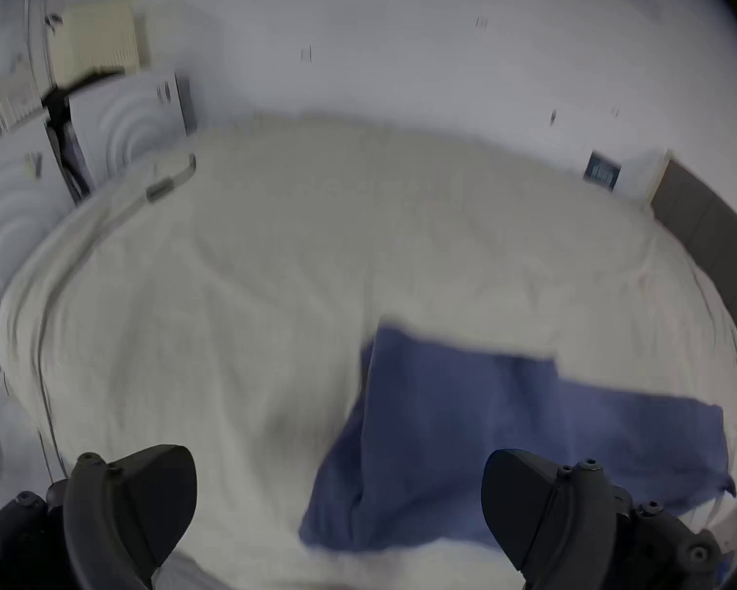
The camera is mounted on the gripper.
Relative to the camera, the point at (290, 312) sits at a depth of 11 inches.
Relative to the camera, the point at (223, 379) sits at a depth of 9 inches.
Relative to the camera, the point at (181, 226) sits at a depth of 15 inches.
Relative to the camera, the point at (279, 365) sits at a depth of 9 inches.
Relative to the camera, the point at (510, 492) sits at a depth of 3 inches.
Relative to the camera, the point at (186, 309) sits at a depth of 10 inches.
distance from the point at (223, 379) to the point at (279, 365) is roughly 2 inches
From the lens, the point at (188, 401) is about 8 inches away.
